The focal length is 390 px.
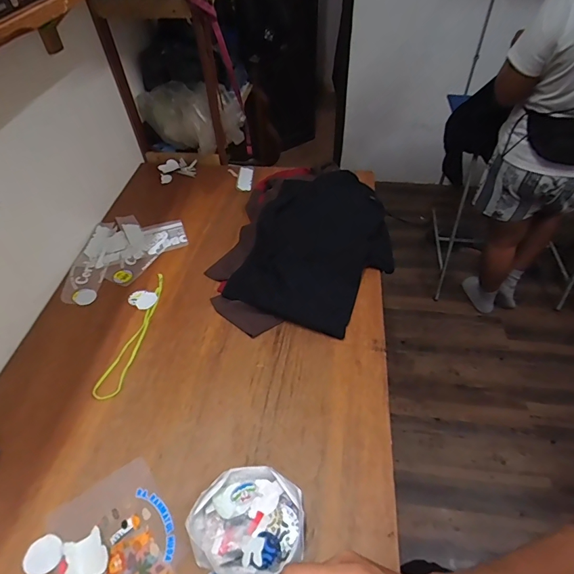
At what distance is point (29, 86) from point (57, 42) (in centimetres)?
15.2

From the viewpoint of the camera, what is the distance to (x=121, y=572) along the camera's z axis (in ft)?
2.15

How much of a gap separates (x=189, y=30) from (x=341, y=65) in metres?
1.23

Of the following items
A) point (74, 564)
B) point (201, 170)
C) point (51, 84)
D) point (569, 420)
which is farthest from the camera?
point (569, 420)

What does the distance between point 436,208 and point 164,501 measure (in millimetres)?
2208

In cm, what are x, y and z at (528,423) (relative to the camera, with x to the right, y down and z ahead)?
(100.3, 56.7, 162.3)

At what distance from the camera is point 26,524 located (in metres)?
0.71

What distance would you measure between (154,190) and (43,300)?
1.802ft

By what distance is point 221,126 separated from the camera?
4.695 feet

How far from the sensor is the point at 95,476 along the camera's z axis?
761mm

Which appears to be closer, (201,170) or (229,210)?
(229,210)

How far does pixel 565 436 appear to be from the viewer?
1582mm

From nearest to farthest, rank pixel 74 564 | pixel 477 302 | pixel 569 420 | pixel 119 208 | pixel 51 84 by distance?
pixel 74 564
pixel 51 84
pixel 119 208
pixel 569 420
pixel 477 302

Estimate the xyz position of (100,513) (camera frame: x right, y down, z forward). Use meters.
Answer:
(-0.343, 0.417, 0.719)

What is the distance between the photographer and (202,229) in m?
1.25

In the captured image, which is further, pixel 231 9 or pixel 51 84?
pixel 231 9

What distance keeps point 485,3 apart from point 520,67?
1056mm

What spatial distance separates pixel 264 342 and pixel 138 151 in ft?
3.27

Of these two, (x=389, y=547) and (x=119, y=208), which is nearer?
(x=389, y=547)

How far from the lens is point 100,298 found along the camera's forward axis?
1.07 meters

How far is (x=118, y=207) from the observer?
133.0 cm

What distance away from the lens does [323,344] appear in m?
0.94

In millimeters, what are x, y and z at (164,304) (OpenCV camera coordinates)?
(-325, 48, 1040)
